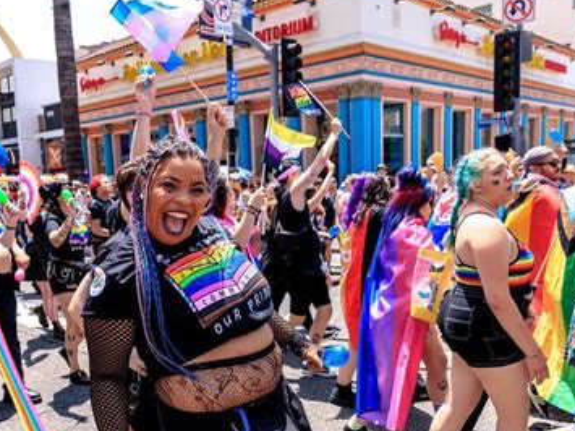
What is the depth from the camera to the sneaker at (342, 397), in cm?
448.0
